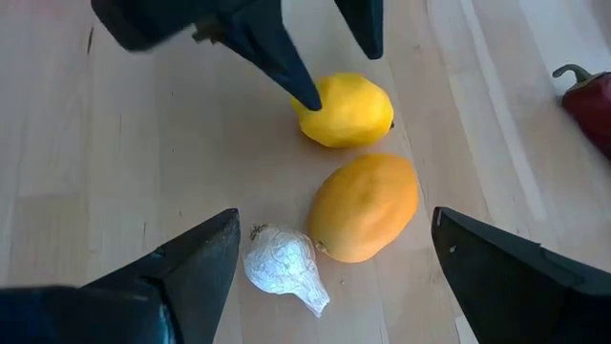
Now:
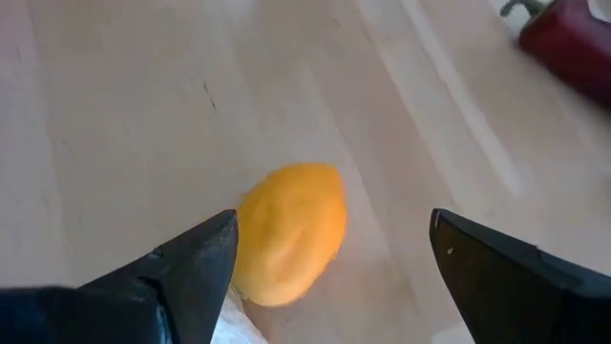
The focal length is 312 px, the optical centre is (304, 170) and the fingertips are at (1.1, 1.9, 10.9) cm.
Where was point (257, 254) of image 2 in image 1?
[355, 214]
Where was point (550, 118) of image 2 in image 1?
[575, 167]
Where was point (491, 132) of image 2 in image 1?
[528, 168]
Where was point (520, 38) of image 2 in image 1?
[564, 98]
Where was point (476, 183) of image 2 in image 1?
[510, 206]
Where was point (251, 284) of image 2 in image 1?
[342, 237]
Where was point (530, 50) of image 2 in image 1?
[570, 109]
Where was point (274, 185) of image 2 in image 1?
[375, 162]
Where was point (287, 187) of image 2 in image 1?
[385, 167]
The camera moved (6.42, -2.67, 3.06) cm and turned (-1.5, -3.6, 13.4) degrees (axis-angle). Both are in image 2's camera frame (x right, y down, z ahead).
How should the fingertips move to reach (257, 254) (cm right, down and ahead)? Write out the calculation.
In image 1: (355, 214)
Lens distortion: small
Corrected for the turn = (355, 214) rotated by (1.5, 3.6, -13.4) degrees = (383, 191)
Disparity in x = 383 − 257 = 126 px
Pixels from centre = 383 − 304 = 79 px
Depth = (focal length × move right − pixels from centre × move ahead) / disparity = (312 × 6.42 − 79 × 3.06) / 126 = (2003.04 − 241.74) / 126 = 1761.3 / 126 = 14.0 cm
Right of the camera = (x − centre x) × depth / focal length = (257 − 304) × 14.0 / 312 = -2.1 cm
Down from the camera = (y − centre y) × depth / focal length = (254 − 170) × 14.0 / 312 = 3.8 cm
From the fingertips = (right, down, depth) − fingertips = (-2.1, 3.8, 14.0) − (1.1, 1.9, 10.9) = (-3.2, 1.9, 3.1) cm
Would closing now pinch that exact spot? no
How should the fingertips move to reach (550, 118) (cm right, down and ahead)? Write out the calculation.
In image 1: (575, 167)
Lens distortion: small
Corrected for the turn = (575, 167) rotated by (1.5, 3.6, -13.4) degrees = (603, 89)
Disparity in x = 603 − 550 = 53 px
Pixels from centre = 603 − 304 = 299 px
Depth = (focal length × move right − pixels from centre × move ahead) / disparity = (312 × 6.42 − 299 × 3.06) / 53 = (2003.04 − 914.94) / 53 = 1088.1 / 53 = 20.5 cm
Right of the camera ≈ 16.4 cm
Down from the camera ≈ -3.5 cm
From the fingertips = (right, down, depth) − fingertips = (16.4, -3.5, 20.5) − (1.1, 1.9, 10.9) = (15.3, -5.4, 9.6) cm
Would closing now pinch that exact spot? no
